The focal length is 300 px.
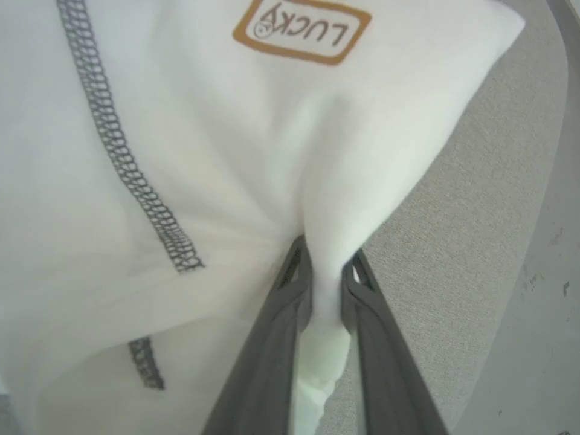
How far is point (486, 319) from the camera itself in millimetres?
243

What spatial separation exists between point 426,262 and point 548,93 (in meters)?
0.224

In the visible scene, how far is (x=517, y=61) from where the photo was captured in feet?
0.760

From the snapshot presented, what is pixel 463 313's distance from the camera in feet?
0.744

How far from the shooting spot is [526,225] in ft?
0.852

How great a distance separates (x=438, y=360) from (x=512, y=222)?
0.451ft

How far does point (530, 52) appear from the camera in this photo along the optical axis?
0.241 metres

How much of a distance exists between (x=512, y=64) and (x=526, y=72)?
2.6 centimetres

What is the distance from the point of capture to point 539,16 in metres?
0.252

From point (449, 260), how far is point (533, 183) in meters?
0.133

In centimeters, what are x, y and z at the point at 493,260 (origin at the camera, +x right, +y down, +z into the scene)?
(17.4, 3.6, 23.9)

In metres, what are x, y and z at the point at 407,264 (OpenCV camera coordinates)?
(0.080, 0.032, 0.196)

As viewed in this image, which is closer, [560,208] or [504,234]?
[504,234]

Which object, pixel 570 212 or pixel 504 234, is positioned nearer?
pixel 504 234

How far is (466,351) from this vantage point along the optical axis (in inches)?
9.22

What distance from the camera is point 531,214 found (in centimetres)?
26.2

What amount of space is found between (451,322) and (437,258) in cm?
5.6

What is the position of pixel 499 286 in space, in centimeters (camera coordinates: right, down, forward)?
(18.5, 6.1, 24.7)

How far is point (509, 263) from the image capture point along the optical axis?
9.90 inches

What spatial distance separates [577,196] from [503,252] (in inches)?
41.88
